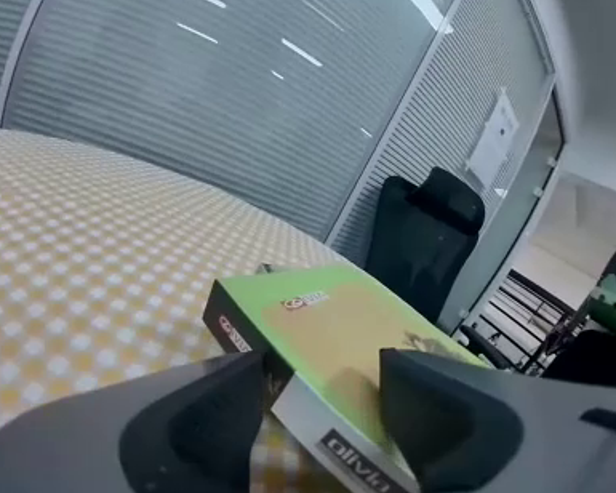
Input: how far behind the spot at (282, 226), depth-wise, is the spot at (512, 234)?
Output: 1321 millimeters
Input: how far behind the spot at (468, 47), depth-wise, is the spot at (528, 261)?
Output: 2687 millimeters
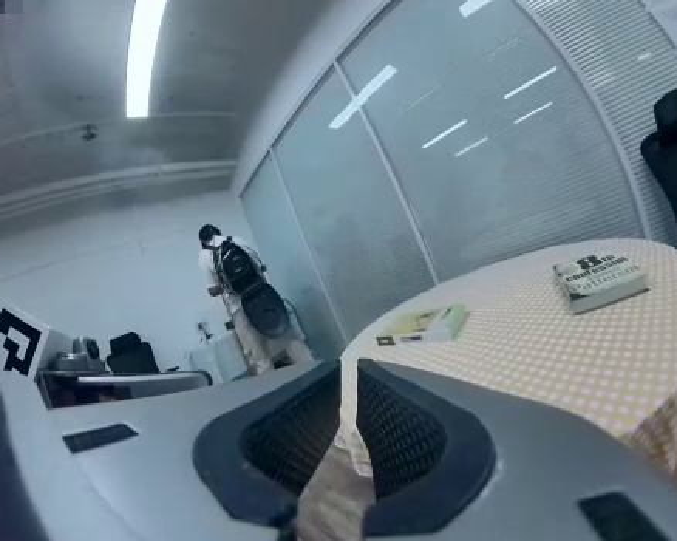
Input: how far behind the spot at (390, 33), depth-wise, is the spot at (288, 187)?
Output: 1128 millimeters
